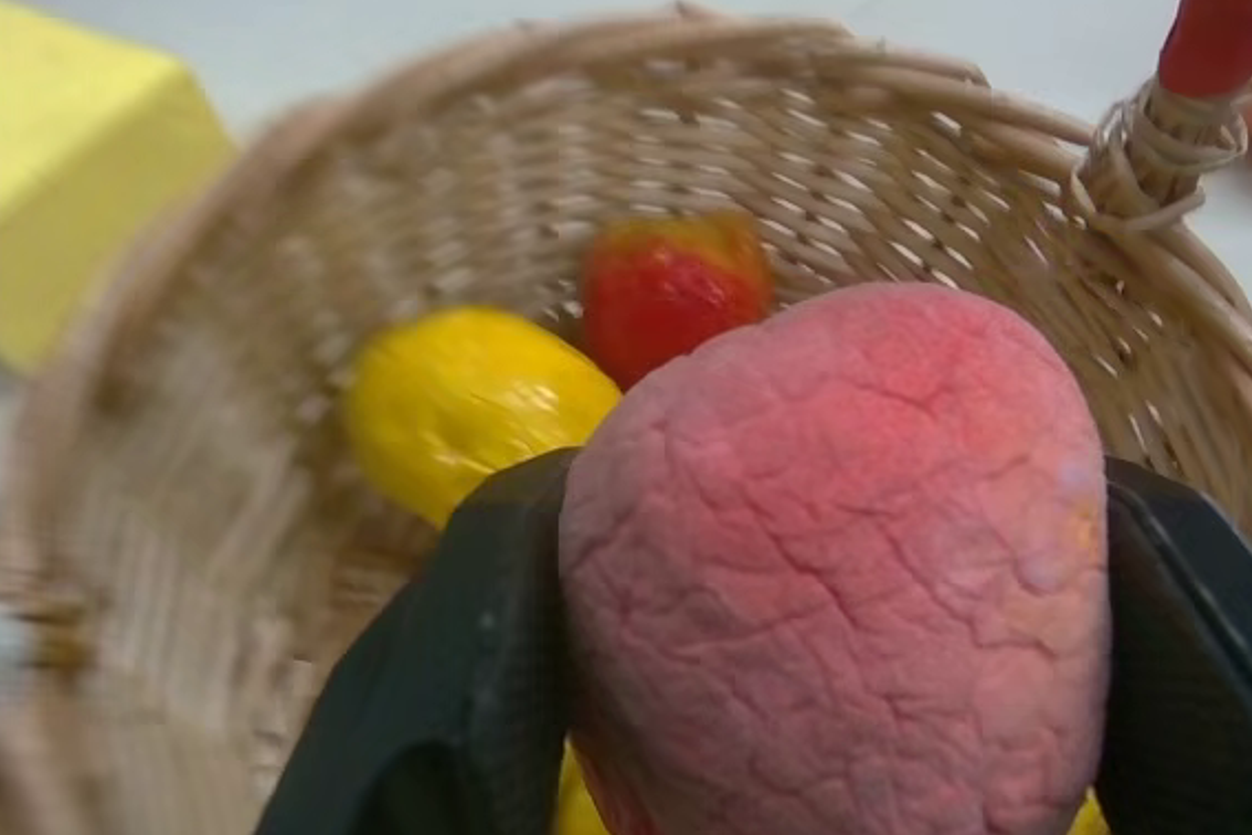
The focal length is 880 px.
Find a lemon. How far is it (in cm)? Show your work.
Pixel: (462, 394)
Opposite edges: (359, 460), (562, 340)
Span in the image = √((562 - 359)² + (460 - 340)²) = 236 px
Physical span ≈ 5.2 cm
Distance from the camera = focal length × physical span / span in the image = 880 × 5.2 / 236 = 19.4 cm
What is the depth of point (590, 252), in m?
0.218
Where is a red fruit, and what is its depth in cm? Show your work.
Pixel: (667, 283)
Opposite edges: (584, 325), (756, 235)
Span in the image = √((756 - 584)² + (325 - 235)²) = 194 px
Physical span ≈ 4.8 cm
Distance from the camera = focal length × physical span / span in the image = 880 × 4.8 / 194 = 21.8 cm
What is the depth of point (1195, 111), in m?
0.131
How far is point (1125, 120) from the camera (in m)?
0.145
